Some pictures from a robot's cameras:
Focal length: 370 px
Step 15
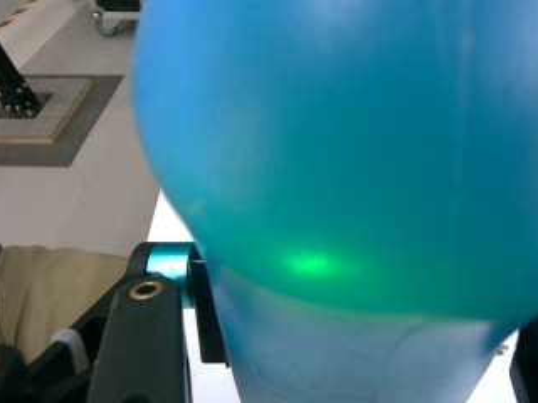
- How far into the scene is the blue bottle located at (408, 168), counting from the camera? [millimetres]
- roughly 44 millimeters
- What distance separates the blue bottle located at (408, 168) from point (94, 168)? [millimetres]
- roughly 1359 millimeters
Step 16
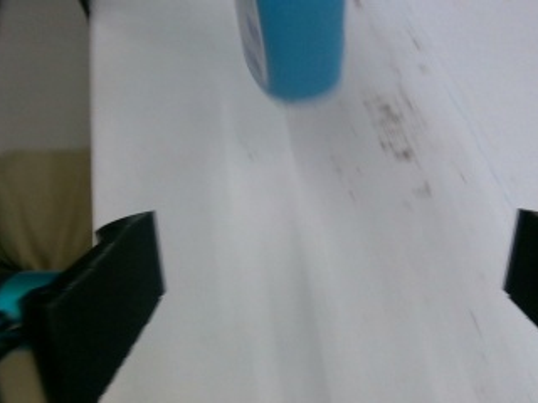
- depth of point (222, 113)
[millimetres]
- roughly 303 millimeters
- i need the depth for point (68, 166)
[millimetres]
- roughly 428 millimeters
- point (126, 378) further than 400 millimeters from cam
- no
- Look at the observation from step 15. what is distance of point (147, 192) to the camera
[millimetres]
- roughly 1186 millimeters
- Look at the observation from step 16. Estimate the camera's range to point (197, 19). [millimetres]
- roughly 351 millimeters
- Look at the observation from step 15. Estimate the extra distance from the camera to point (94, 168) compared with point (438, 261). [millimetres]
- roughly 1213 millimeters
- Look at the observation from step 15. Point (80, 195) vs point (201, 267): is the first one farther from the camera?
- yes
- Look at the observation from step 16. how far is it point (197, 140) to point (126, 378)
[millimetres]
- roughly 172 millimeters
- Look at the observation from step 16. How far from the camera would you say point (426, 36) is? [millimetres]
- roughly 329 millimeters
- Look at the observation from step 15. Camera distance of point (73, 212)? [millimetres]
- roughly 1141 millimeters
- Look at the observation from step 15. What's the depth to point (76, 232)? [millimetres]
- roughly 1092 millimeters
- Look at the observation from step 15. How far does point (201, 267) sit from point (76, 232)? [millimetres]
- roughly 1138 millimeters
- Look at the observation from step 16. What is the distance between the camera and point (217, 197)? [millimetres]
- roughly 272 millimeters
